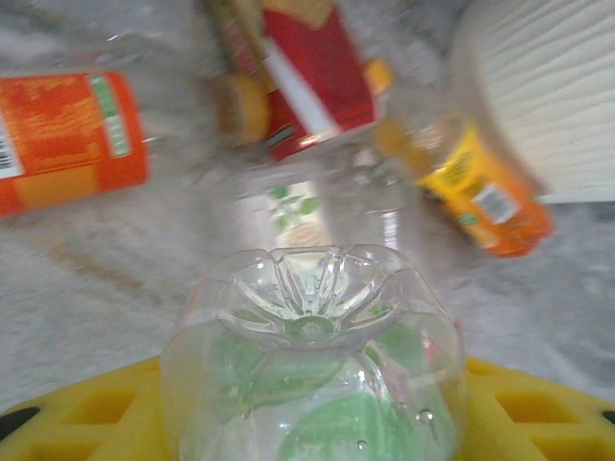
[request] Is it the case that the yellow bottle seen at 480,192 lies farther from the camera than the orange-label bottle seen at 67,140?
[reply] Yep.
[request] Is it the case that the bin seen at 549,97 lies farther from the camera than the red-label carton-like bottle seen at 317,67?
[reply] Yep.
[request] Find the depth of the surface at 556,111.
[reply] Around 27 centimetres.
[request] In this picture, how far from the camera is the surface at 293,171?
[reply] Around 20 centimetres.
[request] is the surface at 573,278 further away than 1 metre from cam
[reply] Nope.
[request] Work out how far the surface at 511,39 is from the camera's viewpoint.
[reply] Around 28 centimetres.
